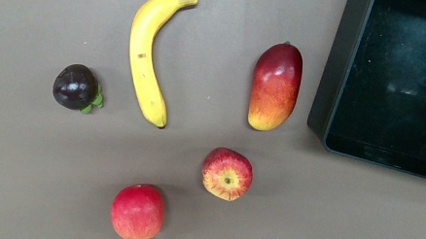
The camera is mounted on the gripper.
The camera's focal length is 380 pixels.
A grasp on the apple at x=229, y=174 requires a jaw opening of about seven centimetres.
